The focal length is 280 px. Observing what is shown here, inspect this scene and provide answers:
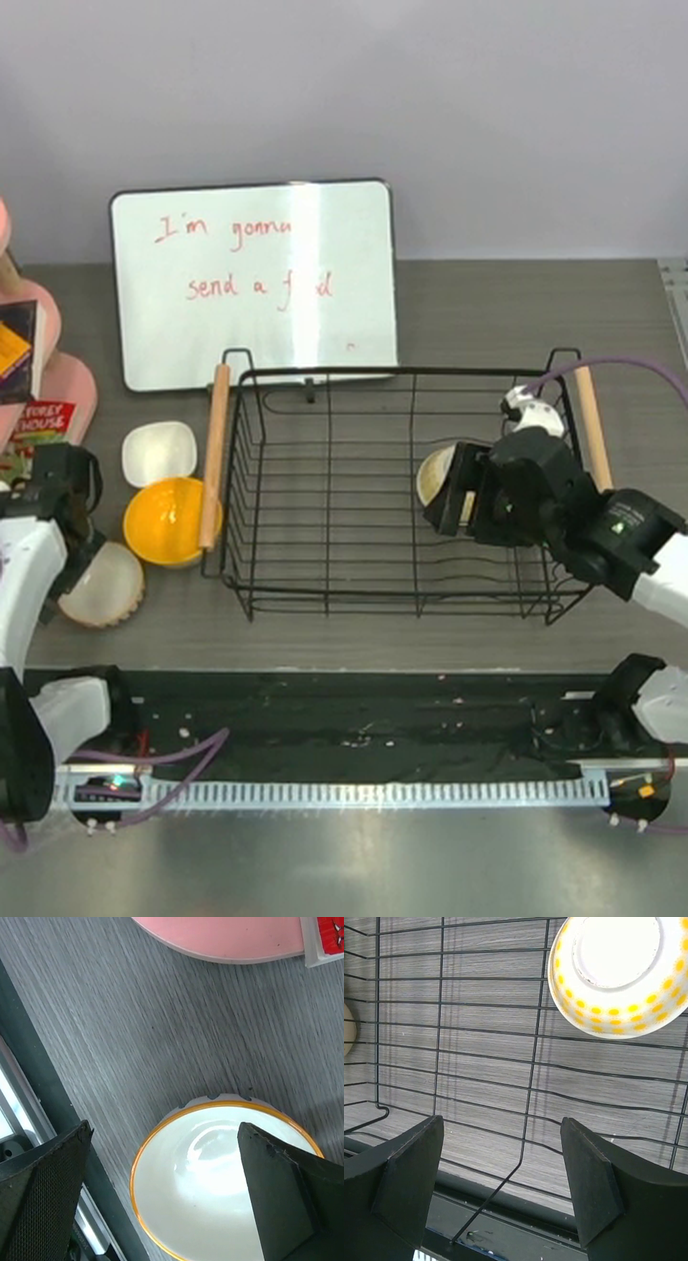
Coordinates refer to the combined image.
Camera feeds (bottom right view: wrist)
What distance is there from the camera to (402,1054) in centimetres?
36.9

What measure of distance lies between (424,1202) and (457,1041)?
0.242 meters

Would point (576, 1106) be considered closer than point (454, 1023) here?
Yes

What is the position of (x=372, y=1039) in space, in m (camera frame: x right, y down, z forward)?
(-0.202, -0.070, 0.386)

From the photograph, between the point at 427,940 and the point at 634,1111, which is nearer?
the point at 634,1111

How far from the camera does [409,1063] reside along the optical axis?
366mm

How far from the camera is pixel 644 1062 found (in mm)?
256

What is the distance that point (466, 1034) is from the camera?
0.324 m

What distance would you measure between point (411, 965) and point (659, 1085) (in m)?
0.311

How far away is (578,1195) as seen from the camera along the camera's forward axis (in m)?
0.115

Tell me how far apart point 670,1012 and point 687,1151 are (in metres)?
0.125

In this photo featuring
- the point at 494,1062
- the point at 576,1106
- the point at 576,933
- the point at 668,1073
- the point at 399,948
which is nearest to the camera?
the point at 576,933

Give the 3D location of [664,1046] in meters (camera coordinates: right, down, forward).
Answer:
(0.117, -0.034, 0.225)

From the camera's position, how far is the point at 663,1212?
0.055 m

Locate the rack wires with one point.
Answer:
[526,1096]

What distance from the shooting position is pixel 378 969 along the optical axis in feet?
1.186

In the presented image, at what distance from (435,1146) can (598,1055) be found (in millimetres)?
190

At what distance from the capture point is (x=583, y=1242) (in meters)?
0.107
